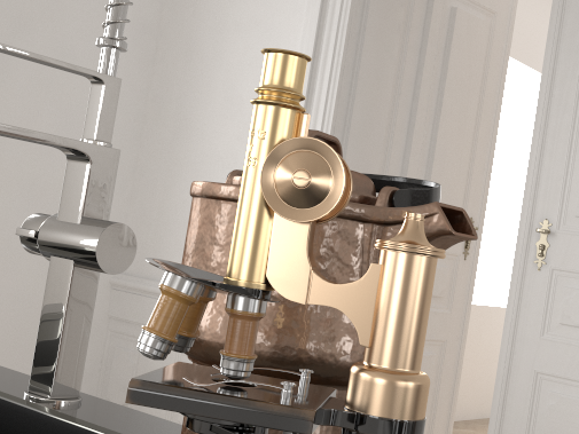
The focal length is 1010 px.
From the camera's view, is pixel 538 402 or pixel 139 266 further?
pixel 139 266

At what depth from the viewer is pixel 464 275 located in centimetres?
472

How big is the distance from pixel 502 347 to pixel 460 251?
819 millimetres

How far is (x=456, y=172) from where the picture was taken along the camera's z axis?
456cm

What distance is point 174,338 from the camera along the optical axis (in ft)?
1.61

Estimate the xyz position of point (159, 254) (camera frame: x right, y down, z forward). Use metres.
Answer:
(-0.55, 0.16, 4.38)

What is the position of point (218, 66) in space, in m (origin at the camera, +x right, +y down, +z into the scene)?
(-0.30, -0.63, 4.30)

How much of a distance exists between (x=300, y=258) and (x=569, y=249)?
3479 mm

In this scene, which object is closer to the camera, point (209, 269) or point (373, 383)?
point (373, 383)

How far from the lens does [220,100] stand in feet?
14.0

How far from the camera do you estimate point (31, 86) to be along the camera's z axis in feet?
13.4

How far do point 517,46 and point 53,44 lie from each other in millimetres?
3983

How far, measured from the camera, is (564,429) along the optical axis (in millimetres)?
3726

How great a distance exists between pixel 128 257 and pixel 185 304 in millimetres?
561

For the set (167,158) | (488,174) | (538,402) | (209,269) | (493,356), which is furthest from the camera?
(493,356)

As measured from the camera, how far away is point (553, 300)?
383 cm

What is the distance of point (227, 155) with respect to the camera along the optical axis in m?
4.20

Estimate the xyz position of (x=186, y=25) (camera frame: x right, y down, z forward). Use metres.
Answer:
(-0.45, -0.84, 4.45)

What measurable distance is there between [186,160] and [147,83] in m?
0.45

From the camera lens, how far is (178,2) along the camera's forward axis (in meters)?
4.50

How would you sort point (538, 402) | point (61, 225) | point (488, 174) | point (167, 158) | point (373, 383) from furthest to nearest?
point (488, 174)
point (167, 158)
point (538, 402)
point (61, 225)
point (373, 383)

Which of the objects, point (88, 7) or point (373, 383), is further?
point (88, 7)

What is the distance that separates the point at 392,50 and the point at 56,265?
329 cm
